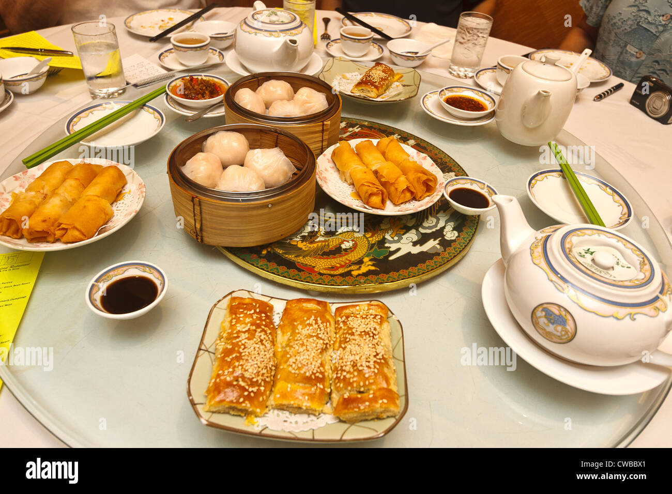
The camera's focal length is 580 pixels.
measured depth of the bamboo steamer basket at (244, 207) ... 0.59m
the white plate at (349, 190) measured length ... 0.15m
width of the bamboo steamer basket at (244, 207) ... 0.15m
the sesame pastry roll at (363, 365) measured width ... 0.05m
